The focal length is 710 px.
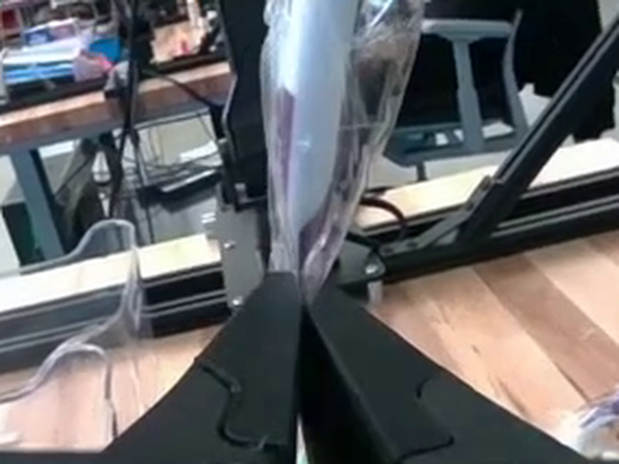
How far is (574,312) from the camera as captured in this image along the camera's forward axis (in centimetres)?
52.1

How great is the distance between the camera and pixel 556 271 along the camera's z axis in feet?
1.878

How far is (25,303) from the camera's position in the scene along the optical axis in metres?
0.647

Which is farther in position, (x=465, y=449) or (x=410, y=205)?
(x=410, y=205)

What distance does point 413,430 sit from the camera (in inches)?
2.52

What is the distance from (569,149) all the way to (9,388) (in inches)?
23.31

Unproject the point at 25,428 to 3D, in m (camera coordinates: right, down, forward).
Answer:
(-0.206, 0.142, 0.496)

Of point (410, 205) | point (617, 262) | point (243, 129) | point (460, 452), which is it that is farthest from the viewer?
point (410, 205)

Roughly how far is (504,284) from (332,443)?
0.508 meters

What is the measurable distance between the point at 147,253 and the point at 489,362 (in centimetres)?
37.0

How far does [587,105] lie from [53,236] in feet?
4.687

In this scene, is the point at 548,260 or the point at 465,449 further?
the point at 548,260

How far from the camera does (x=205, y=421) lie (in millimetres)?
63

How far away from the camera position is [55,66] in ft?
5.559

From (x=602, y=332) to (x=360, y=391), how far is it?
1.529ft

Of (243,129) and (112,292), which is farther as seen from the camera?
(112,292)

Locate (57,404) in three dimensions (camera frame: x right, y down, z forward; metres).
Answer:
(-0.189, 0.129, 0.518)

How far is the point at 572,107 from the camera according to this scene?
1.834ft

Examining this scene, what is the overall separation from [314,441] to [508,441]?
0.107 feet

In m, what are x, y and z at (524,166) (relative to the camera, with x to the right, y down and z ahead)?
(0.167, -0.052, 0.574)

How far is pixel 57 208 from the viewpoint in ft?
5.569

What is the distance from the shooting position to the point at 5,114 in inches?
63.34

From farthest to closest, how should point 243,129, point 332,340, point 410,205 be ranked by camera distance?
point 410,205 → point 243,129 → point 332,340
